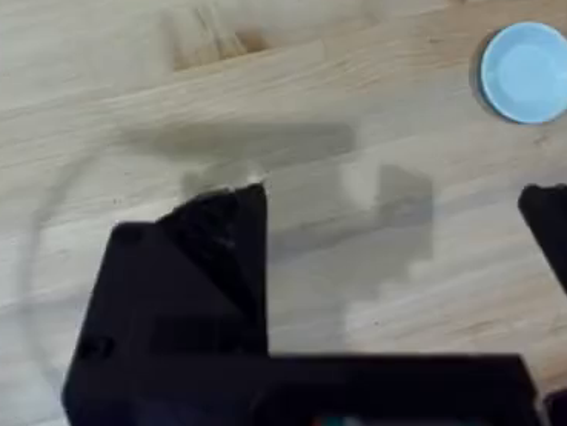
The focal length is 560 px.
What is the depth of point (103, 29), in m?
0.42
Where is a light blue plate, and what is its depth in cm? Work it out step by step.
Position in the image: (529, 65)
Edge pixels: (529, 22), (529, 123)
Size in the image = 123 − 22 = 101 px
Physical size ≈ 7.9 cm
Depth = focal length × physical size / size in the image = 560 × 7.9 / 101 = 43.8 cm
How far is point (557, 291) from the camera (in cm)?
44.5
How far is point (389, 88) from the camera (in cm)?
43.6
